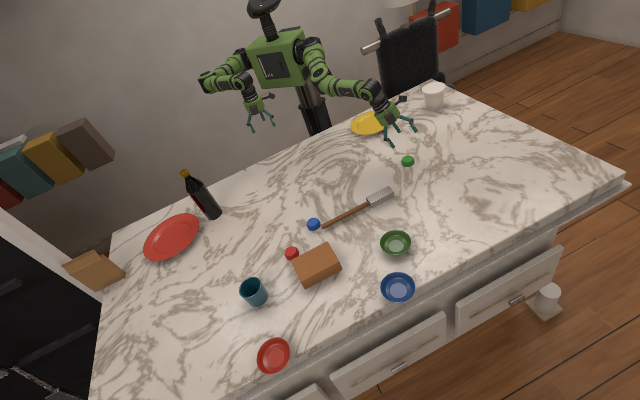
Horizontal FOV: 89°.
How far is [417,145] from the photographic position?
1.411 meters

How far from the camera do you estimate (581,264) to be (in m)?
1.766

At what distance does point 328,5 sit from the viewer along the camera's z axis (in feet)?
8.275

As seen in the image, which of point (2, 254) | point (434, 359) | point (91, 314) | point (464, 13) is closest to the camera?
point (2, 254)

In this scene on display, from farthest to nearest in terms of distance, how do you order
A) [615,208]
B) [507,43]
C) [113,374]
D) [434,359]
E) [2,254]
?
[507,43] > [615,208] > [434,359] > [2,254] > [113,374]

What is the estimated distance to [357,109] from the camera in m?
3.159

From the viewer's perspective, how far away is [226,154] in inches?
114.81

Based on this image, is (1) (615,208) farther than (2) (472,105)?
Yes

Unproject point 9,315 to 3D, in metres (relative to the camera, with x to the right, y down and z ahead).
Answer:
(-1.233, 0.459, 1.299)

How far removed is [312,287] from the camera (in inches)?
41.75

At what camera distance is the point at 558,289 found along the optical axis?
1540 mm

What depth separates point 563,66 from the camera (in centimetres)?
305.0

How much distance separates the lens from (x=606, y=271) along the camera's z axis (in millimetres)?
1707

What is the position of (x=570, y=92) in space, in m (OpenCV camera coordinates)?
(2.120, -0.910, 2.768)

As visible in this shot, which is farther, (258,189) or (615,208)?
(615,208)

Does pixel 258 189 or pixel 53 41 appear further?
pixel 53 41

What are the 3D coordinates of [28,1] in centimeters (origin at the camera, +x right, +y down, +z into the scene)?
(-169.4, -115.3, 190.0)

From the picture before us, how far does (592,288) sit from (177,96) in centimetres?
288.9

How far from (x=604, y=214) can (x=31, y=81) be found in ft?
11.967

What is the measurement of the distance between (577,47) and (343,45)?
237.7cm

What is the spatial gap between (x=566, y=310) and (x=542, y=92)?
2071 mm

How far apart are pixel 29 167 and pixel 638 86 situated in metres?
4.494

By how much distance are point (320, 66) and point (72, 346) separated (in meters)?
1.698
